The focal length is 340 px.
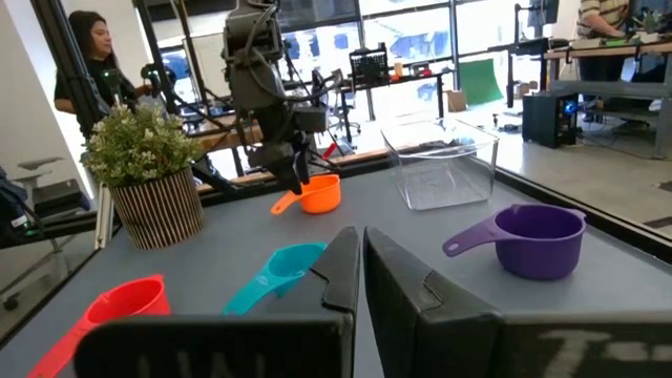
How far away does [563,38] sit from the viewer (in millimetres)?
3196

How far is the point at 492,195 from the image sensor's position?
55.2 centimetres

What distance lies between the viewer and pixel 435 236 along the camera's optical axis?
18.75 inches

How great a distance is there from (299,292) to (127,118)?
587 mm

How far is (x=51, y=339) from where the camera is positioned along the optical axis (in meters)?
0.406

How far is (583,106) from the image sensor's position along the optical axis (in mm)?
3050

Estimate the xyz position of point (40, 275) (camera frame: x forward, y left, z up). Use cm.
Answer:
(285.5, 247.1, -70.3)

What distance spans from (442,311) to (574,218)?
376 millimetres

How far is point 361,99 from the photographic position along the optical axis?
414.1 cm

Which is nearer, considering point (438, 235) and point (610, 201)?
point (438, 235)

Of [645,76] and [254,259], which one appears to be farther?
[645,76]

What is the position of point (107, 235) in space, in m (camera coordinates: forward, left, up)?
(0.662, 0.442, -0.085)

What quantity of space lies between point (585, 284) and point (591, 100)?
137.68 inches

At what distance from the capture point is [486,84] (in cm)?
434.7

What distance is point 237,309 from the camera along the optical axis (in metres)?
0.328

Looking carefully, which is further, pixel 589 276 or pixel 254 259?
pixel 254 259

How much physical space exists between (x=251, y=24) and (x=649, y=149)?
3.312m
